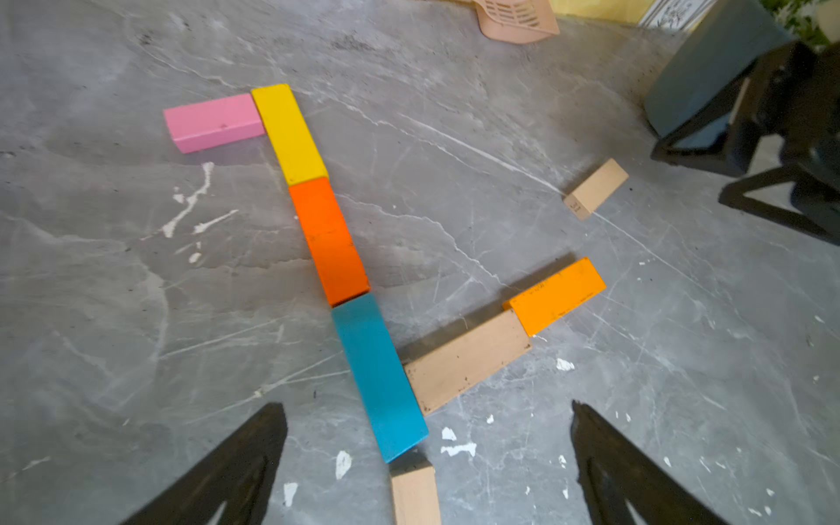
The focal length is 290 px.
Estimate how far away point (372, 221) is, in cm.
23.3
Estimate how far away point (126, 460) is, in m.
0.153
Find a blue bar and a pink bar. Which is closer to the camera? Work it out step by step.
Blue bar: pixel (395, 414), depth ≈ 17.6 cm
Pink bar: pixel (214, 123), depth ≈ 21.8 cm
Comparison: 17.6 < 21.8
Closer: blue bar
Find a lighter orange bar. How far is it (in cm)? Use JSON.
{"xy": [547, 301], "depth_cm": 22.4}
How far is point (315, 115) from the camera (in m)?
0.259
